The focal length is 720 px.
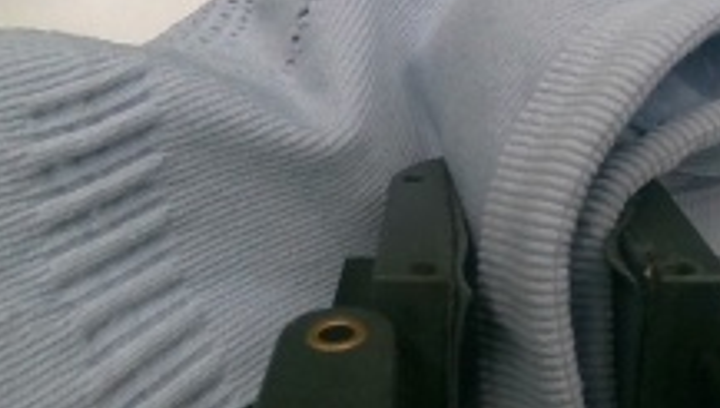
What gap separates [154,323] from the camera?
9.9 cm

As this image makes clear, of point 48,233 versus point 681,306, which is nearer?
point 681,306

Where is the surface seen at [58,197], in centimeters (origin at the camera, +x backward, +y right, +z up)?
(-9.2, -3.6, 0.1)

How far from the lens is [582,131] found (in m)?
0.08

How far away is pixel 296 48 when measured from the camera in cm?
12.1

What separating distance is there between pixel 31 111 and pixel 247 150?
0.03 metres

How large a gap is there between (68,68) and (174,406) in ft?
0.15

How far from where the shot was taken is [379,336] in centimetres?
6.8

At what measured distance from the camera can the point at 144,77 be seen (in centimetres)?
9.7

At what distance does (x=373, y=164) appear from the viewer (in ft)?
0.38

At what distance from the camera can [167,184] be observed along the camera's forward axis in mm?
99

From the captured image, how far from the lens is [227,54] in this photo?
0.386 ft

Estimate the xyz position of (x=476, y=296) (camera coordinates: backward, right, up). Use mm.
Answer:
(-85, 14, -11)

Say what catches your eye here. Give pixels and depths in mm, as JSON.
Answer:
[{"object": "ribbed hem", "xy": [542, 290], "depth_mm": 78}]

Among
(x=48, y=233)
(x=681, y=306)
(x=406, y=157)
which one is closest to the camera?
(x=681, y=306)

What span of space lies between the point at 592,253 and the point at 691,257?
1.2cm

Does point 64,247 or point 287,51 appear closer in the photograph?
point 64,247

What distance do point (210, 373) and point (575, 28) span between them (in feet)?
0.22
